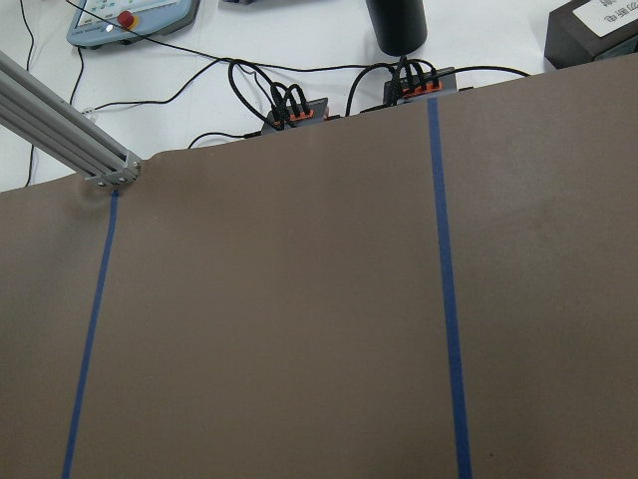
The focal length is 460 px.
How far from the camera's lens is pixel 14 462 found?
1.627ft

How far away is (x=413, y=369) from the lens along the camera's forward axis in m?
0.395

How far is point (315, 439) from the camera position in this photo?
401 mm

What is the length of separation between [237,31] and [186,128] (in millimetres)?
199

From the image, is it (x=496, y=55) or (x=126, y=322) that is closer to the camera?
(x=126, y=322)

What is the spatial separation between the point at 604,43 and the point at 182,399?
0.575 m

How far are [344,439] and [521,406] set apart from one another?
147mm

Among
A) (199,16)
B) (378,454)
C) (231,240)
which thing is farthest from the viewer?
(199,16)

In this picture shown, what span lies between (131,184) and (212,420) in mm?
320

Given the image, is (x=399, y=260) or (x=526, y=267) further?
(x=399, y=260)

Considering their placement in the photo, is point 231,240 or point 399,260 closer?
point 399,260

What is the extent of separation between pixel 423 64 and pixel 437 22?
0.074 metres

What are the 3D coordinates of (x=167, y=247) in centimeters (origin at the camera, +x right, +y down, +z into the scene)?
(-17.6, 1.2, 53.5)

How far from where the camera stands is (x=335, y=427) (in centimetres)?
39.9

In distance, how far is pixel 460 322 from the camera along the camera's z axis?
1.300ft

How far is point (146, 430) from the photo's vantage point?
0.458 meters

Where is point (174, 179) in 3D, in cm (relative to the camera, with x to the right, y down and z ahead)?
(-17.9, -7.3, 57.1)

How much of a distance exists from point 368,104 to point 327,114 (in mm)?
59

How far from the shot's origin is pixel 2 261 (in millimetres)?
623

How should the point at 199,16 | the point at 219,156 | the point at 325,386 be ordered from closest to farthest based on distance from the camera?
the point at 325,386 → the point at 219,156 → the point at 199,16

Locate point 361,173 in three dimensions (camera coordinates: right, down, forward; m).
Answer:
(0.044, -0.068, 0.485)

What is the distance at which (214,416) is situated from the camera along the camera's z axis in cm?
44.0

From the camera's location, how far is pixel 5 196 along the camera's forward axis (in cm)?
67.3
